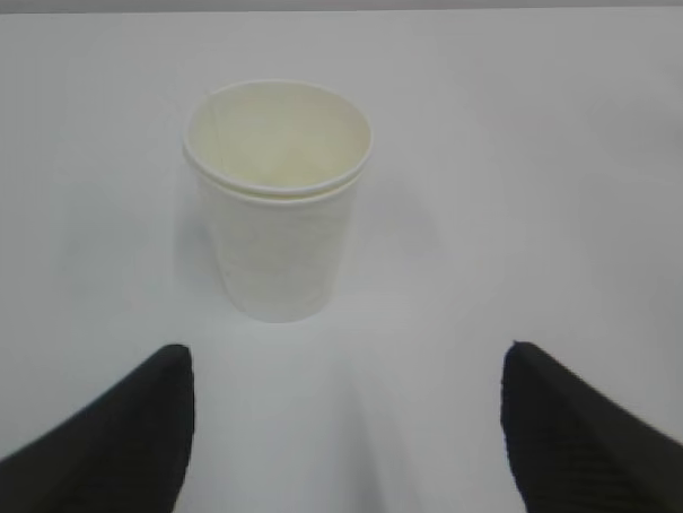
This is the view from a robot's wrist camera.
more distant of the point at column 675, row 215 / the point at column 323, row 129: The point at column 675, row 215
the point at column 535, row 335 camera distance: 25.5 centimetres
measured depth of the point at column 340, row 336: 24.9 centimetres
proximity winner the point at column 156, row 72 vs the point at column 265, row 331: The point at column 265, row 331
